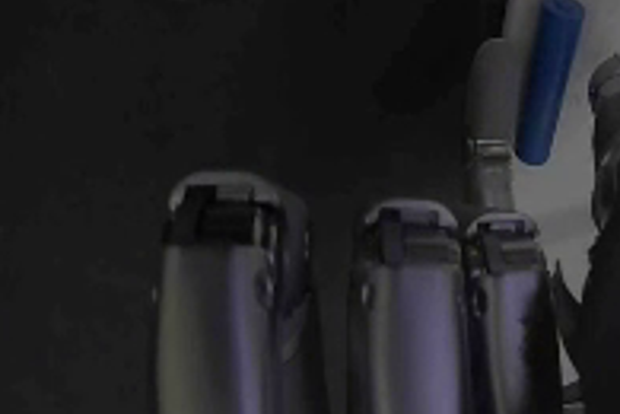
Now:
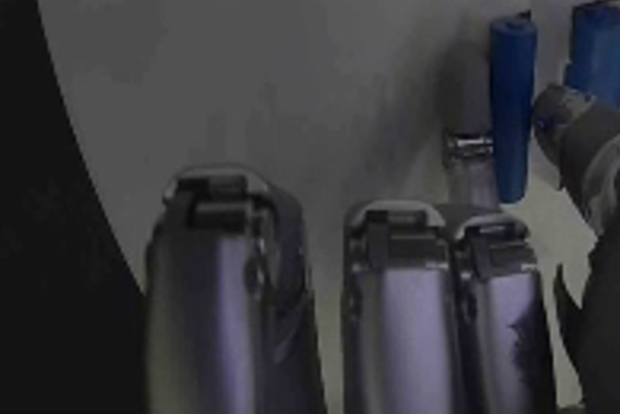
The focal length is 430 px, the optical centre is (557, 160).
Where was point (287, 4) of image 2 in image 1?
out of view
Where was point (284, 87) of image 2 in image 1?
out of view
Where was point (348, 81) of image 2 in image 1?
out of view
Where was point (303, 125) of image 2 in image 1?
out of view
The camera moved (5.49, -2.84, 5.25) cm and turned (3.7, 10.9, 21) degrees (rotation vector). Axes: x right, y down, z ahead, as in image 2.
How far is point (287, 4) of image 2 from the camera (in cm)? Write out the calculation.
Same point in image 1: out of view, so can't triangulate
Estimated depth ≈ 9.9 cm
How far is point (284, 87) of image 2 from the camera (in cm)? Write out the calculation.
Same point in image 1: out of view, so can't triangulate
Estimated depth ≈ 10.6 cm
